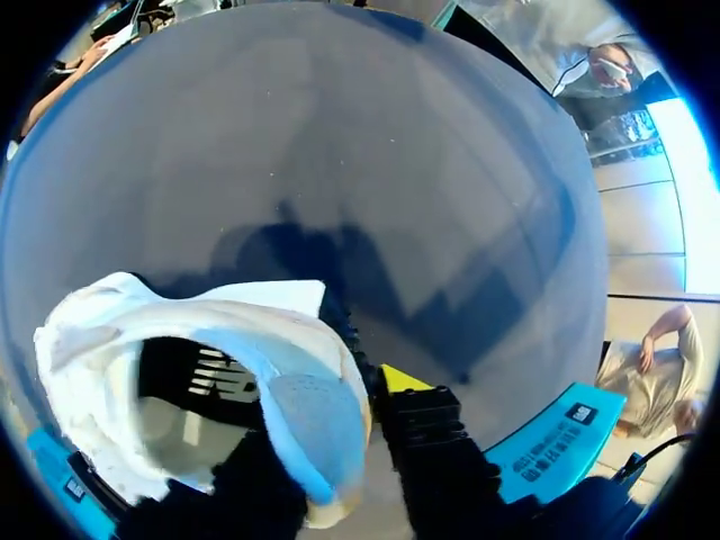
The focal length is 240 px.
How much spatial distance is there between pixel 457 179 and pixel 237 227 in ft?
0.64

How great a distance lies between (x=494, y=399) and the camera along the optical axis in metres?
0.22

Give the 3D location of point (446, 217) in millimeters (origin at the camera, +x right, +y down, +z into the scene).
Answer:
(77, -51, 194)

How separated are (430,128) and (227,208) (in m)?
0.20

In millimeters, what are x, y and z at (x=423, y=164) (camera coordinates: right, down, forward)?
(58, -98, 189)

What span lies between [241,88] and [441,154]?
0.650ft

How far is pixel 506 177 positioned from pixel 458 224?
0.11 meters

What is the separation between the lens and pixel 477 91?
0.22 meters

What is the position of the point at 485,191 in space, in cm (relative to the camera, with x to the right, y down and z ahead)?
(13.2, -8.6, 20.9)

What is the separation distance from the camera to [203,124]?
0.14 meters

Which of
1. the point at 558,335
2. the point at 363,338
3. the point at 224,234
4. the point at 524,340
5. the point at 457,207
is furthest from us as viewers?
the point at 558,335

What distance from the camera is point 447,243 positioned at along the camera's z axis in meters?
0.19

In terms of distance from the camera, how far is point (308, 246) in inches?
6.43

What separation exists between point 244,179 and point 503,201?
25.2 cm

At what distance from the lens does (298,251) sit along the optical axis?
16.1 cm

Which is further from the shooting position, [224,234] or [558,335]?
[558,335]

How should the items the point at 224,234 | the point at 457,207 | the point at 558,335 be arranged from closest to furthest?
1. the point at 224,234
2. the point at 457,207
3. the point at 558,335

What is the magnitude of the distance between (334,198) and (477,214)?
0.14 m

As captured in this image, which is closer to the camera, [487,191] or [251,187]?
[251,187]

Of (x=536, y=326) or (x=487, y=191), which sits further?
(x=536, y=326)

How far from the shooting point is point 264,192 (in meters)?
0.15

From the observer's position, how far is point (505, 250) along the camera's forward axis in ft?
0.71

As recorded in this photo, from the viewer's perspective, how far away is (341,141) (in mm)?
169
